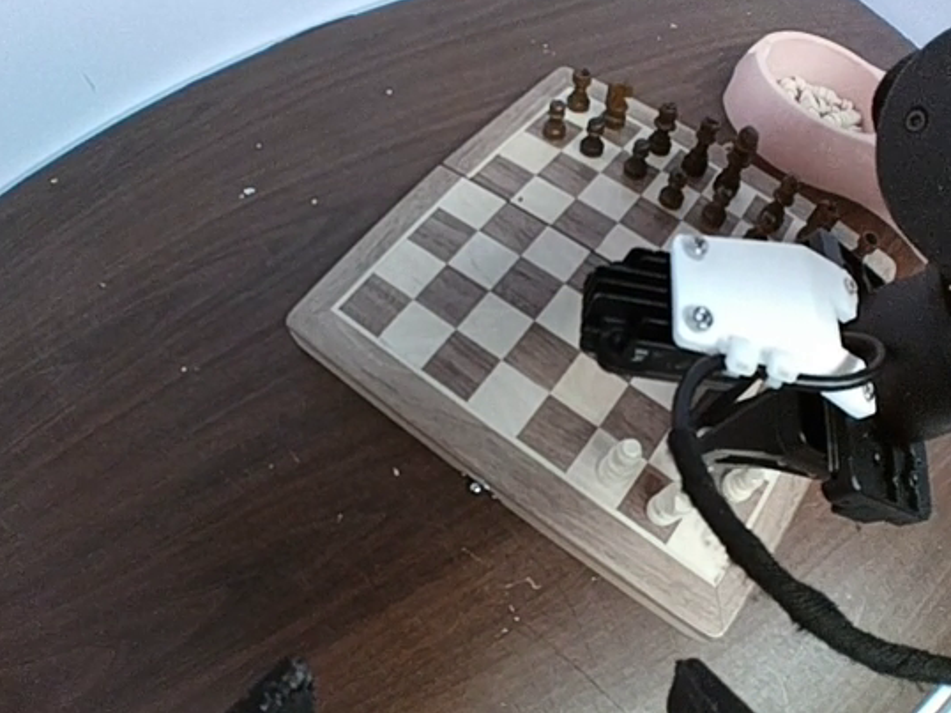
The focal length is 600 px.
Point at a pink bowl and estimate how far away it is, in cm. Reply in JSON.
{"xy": [826, 154], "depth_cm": 37.3}
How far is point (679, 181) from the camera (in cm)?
33.9
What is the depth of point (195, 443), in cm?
32.0
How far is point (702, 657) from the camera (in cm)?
27.4
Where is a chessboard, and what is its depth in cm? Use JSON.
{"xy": [448, 317], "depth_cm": 32.3}
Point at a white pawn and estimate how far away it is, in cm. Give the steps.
Pixel: (621, 464)
Endpoints: (602, 482), (640, 444)
Span in pixels = sqrt((640 - 602)**2 + (482 - 444)**2) = 54 px
Actual span ~ 2.7 cm
Distance = focal length * actual span / span in pixels = 600 * 2.7 / 54 = 30.0 cm
